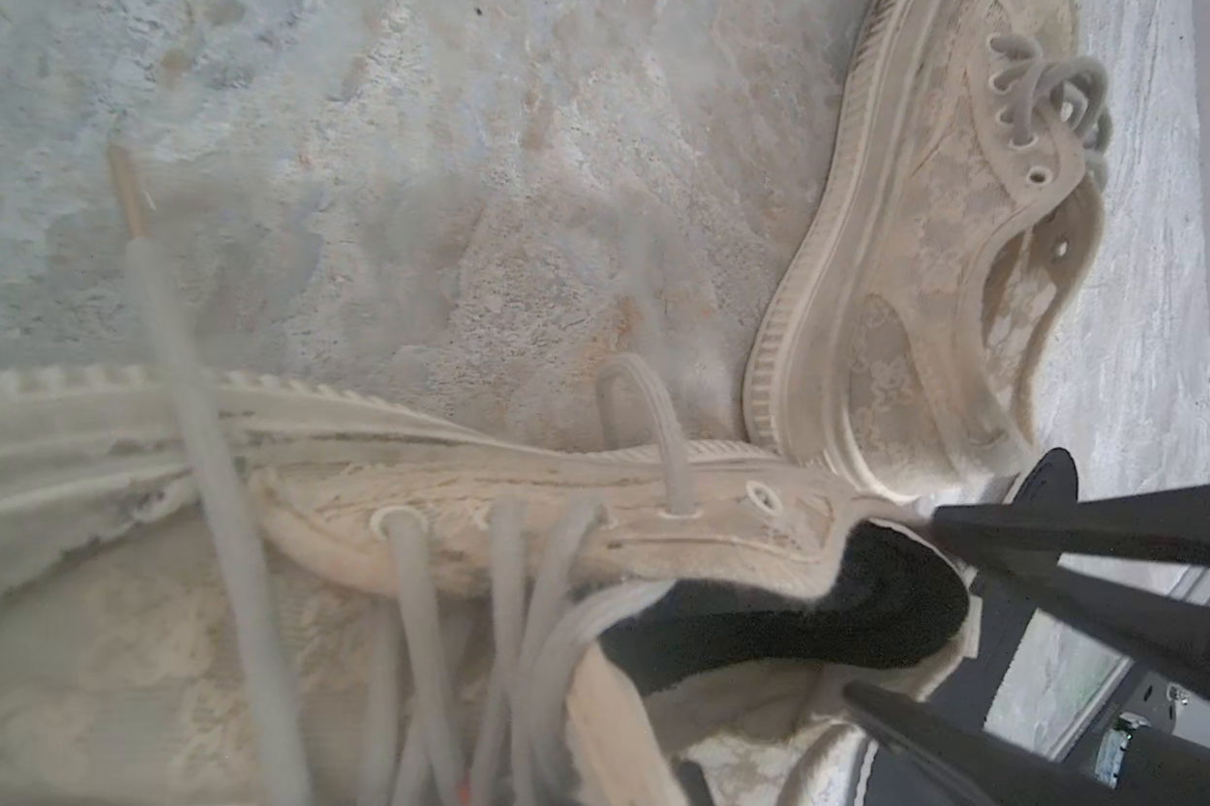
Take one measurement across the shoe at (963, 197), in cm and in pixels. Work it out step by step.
Physical span ≈ 11.3 cm
Opposite edges: (835, 154), (1096, 243)
Apparent span = √((1096 − 835)² + (243 − 154)²) = 276 px
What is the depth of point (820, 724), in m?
0.15
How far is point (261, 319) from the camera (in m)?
0.15
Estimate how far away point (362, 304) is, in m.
0.17
